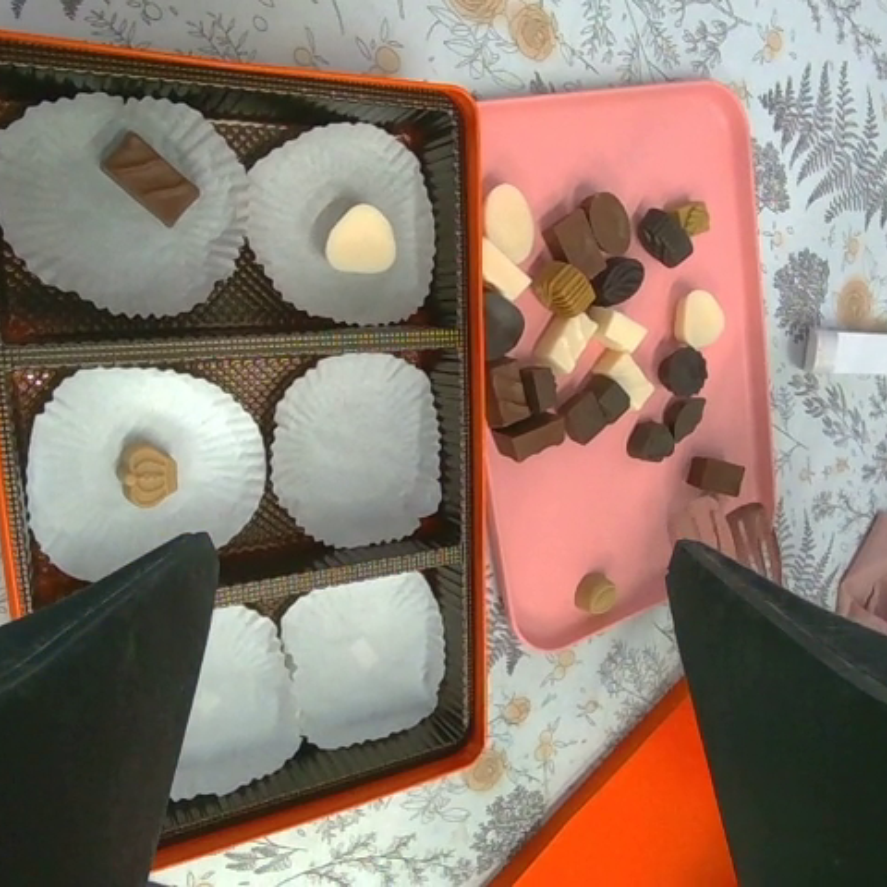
Query: Which way, right or left, should the robot turn its wrist to bring the orange box seen at (x=10, y=69) to the middle of the picture?
Result: Left.
Query: Suppose the planner mirrors the frame horizontally. Which side, right or left, holds the pink tray seen at (x=651, y=143)?
Result: Left.
